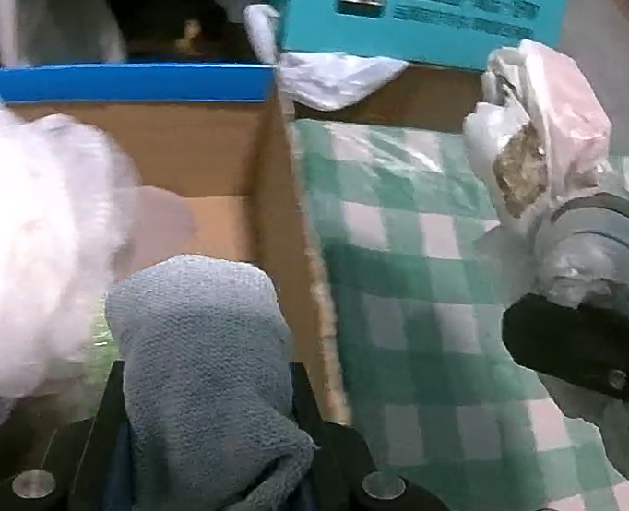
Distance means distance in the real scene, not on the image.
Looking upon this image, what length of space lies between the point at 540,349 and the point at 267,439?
7.7 centimetres

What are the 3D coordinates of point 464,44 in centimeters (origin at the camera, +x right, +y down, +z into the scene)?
(17.2, -22.6, 57.8)

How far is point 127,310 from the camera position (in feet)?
0.320

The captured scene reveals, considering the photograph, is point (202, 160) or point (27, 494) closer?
point (27, 494)

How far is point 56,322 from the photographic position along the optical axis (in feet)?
0.656

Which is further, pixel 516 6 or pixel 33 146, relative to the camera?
pixel 516 6

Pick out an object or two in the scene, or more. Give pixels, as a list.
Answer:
- open cardboard box (281, 201)

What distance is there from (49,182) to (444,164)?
0.969ft

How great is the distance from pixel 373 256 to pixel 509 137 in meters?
0.218

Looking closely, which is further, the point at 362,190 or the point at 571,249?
the point at 362,190

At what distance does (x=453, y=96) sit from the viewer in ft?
2.149

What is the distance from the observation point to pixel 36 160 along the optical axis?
20.0cm

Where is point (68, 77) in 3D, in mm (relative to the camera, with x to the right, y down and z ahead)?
(-124, -92, 260)

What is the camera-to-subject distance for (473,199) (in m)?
0.411

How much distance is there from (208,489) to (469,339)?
0.292m

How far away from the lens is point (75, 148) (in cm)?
21.4

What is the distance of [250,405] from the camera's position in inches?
3.54

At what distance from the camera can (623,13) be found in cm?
159.0
